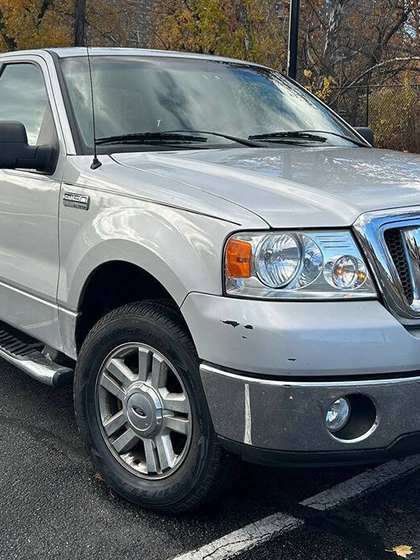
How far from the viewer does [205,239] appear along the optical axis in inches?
107

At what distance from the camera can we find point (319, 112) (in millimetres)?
4663

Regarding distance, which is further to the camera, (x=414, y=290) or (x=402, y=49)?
(x=402, y=49)

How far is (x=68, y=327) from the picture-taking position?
357cm

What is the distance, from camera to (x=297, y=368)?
98.6 inches

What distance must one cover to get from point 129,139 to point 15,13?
34.6m

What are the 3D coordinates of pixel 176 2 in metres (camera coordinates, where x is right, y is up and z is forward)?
(-1.38, 11.49, 31.32)

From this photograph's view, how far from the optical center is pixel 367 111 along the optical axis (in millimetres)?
20693

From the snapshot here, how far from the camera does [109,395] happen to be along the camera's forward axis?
3312 mm

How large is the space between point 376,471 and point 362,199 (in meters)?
1.50

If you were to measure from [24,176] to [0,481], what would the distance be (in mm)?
1483

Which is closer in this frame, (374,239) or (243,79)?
(374,239)

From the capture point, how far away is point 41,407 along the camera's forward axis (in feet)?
14.8

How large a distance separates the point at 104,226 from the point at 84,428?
89cm

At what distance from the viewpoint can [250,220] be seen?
8.61 ft

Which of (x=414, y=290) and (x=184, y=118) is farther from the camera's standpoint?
(x=184, y=118)

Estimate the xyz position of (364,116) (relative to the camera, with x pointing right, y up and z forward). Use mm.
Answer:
(4247, 4494, 20824)

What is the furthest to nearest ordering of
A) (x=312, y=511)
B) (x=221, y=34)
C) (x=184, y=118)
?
(x=221, y=34), (x=184, y=118), (x=312, y=511)

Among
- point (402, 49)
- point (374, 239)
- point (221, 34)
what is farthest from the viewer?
point (402, 49)

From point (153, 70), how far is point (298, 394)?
2277mm

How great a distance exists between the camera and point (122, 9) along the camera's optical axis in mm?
42741

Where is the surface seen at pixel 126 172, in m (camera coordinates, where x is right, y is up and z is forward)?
(-0.36, 0.46, 3.26)

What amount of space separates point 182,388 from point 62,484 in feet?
3.06
